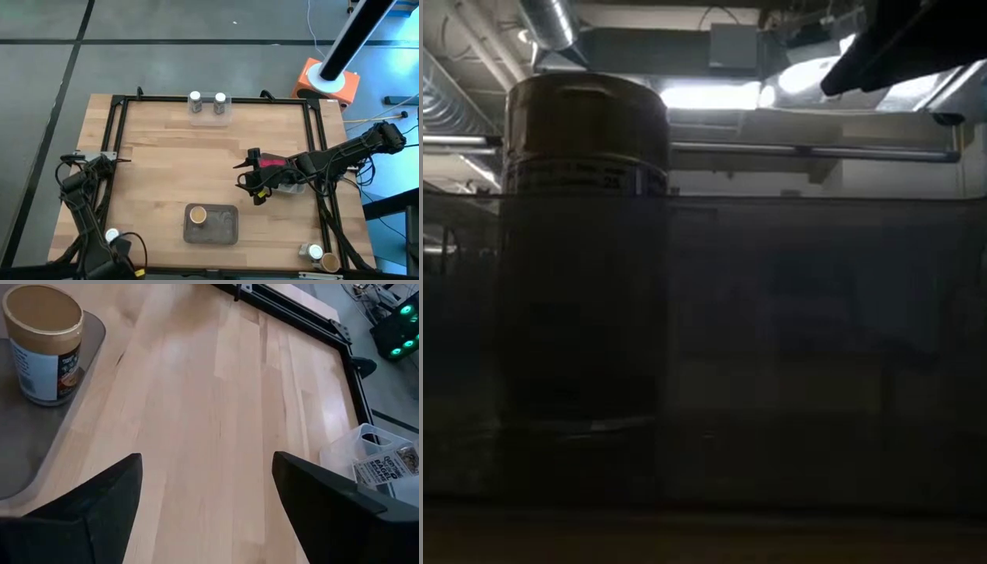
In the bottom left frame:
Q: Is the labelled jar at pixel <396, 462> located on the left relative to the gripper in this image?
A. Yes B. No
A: B.
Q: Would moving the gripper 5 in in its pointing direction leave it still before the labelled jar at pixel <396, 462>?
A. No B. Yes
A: B.
